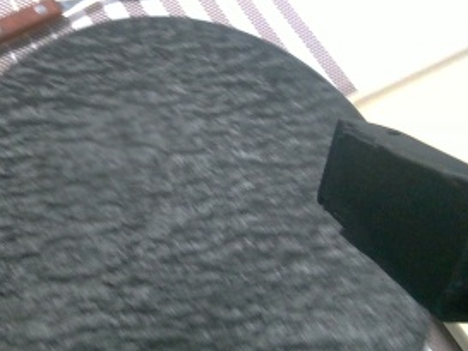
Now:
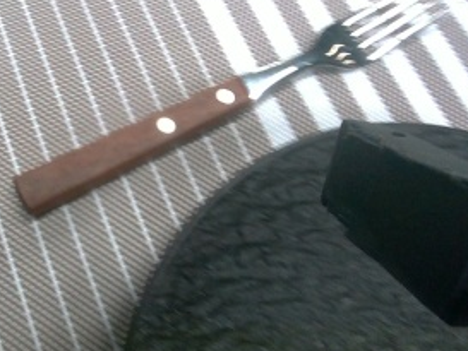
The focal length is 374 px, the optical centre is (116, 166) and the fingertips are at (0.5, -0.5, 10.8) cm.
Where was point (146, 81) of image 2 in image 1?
out of view
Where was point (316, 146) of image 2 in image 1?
[110, 28]
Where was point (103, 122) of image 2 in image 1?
out of view
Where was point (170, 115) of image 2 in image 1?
[0, 22]
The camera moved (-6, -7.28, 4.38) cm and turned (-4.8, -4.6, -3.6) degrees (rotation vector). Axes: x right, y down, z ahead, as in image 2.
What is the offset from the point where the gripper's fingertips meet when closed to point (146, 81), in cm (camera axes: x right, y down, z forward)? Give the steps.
Same point in image 1: out of view, so can't triangulate
Depth by eye ≈ 15.8 cm
Right of the camera = (x − centre x) × depth ÷ focal length = (146 − 116) × 15.8 ÷ 374 = 1.3 cm
Down from the camera = (y − centre y) × depth ÷ focal length = (81 − 166) × 15.8 ÷ 374 = -3.6 cm
Offset = (right, down, depth) − fingertips = (1.3, -3.6, 15.8) − (0.5, -0.5, 10.8) = (0.8, -3.1, 5.0) cm
Would the fingertips close on that exact spot? no
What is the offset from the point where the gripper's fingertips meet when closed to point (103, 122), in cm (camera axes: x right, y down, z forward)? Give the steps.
Same point in image 1: out of view, so can't triangulate
Depth by eye ≈ 15.2 cm
Right of the camera = (x − centre x) × depth ÷ focal length = (103 − 116) × 15.2 ÷ 374 = -0.5 cm
Down from the camera = (y − centre y) × depth ÷ focal length = (122 − 166) × 15.2 ÷ 374 = -1.8 cm
Offset = (right, down, depth) − fingertips = (-0.5, -1.8, 15.2) − (0.5, -0.5, 10.8) = (-1.0, -1.3, 4.4) cm
Would the fingertips close on that exact spot? no
